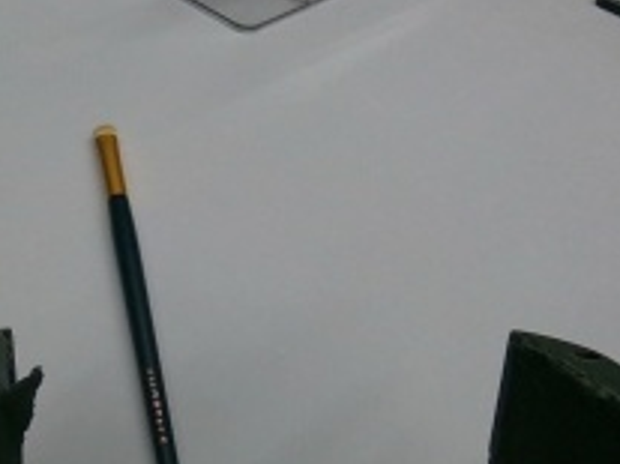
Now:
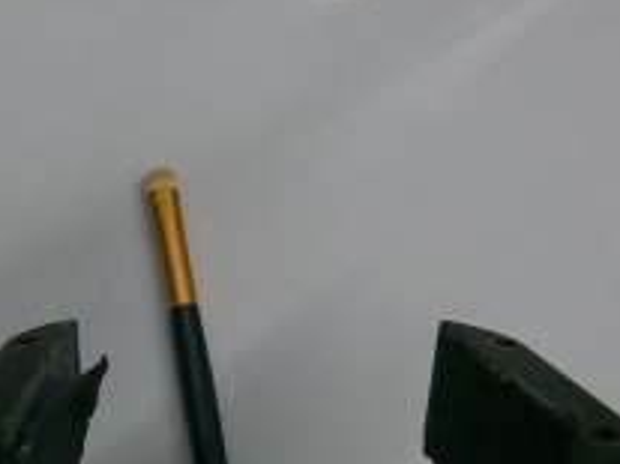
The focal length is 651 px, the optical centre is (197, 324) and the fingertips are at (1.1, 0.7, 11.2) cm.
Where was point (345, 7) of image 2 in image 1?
[246, 41]
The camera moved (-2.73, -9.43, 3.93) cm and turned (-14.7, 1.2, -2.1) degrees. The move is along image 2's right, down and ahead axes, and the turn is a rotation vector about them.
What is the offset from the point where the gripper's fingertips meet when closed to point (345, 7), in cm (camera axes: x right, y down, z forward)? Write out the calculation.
Match in image 1: (246, 41)
Lens distortion: small
With the camera's turn undone = (246, 41) rotated by (14.7, -1.2, 2.1) degrees = (255, -185)
Shift in y = -185 − 7 = -192 px
Pixels from centre = -185 − 324 = -509 px
Depth = (focal length × move down − pixels from centre × move ahead) ÷ shift = (651 × (-9.43) − (-509) × 3.93) ÷ (-192) = (-6138.93 − (-2000.37)) ÷ (-192) = -4138.56 ÷ (-192) = 21.6 cm
Right of the camera = (x − centre x) × depth ÷ focal length = (345 − 197) × 21.6 ÷ 651 = 4.9 cm
Down from the camera = (y − centre y) × depth ÷ focal length = (7 − 324) × 21.6 ÷ 651 = -10.5 cm
From the fingertips = (right, down, depth) − fingertips = (4.9, -10.5, 21.6) − (1.1, 0.7, 11.2) = (3.8, -11.2, 10.4) cm
Between the fingers? no
